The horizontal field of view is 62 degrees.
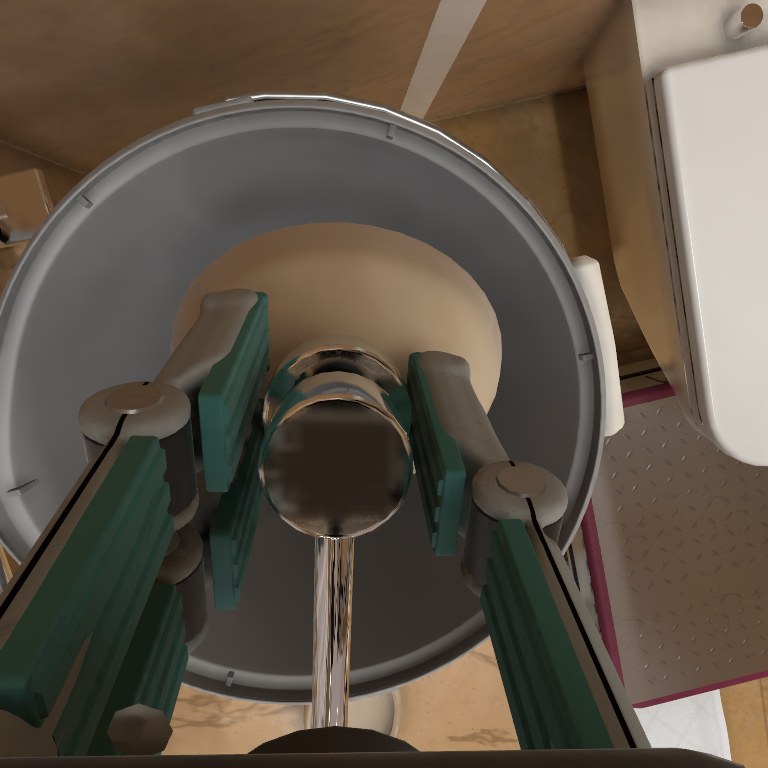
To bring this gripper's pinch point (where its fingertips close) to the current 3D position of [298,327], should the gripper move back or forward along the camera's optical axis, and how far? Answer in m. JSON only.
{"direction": "forward", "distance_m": 0.021}

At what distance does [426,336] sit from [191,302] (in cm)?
7.1

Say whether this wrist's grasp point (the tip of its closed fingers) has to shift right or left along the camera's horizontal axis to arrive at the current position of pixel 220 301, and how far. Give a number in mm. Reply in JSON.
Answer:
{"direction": "left", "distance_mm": 23}

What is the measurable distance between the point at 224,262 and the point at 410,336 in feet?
0.235

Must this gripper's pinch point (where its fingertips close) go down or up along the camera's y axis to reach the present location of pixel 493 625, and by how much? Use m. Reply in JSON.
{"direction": "down", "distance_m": 0.027}

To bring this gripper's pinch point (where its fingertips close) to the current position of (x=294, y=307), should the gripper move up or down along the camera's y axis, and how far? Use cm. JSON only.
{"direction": "up", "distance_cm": 2.7}

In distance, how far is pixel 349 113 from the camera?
0.271m

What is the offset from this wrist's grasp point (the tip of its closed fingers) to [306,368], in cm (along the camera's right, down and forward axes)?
(-0.7, -1.2, 0.1)

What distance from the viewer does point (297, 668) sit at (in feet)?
1.067

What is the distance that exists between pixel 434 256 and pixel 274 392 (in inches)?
3.47

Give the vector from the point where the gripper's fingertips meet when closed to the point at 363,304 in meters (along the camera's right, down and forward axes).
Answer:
(0.004, -0.028, 0.027)

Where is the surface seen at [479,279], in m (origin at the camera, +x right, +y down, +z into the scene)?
(0.058, -0.063, 0.386)

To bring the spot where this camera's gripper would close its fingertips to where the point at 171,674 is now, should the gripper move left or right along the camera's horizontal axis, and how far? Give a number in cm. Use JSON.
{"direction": "left", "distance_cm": 2.1}

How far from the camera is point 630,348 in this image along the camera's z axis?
119.8 centimetres

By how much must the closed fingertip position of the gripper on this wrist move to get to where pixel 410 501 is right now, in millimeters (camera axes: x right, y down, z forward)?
(29, 76, 326)

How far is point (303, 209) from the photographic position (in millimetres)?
437

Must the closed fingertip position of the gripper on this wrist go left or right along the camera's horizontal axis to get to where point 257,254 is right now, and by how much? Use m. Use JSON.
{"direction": "left", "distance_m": 0.027}

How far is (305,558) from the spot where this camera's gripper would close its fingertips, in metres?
0.313

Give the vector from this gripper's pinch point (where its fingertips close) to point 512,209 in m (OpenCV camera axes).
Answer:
(0.067, -0.087, 0.154)

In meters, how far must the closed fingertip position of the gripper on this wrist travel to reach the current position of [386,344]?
0.029
